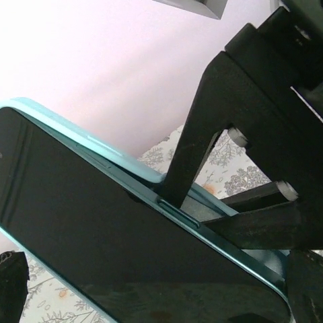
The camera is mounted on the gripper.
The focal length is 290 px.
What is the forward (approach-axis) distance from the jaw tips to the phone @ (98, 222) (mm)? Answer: 28
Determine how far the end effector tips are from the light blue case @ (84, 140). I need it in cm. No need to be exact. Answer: 6
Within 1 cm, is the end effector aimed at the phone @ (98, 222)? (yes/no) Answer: No
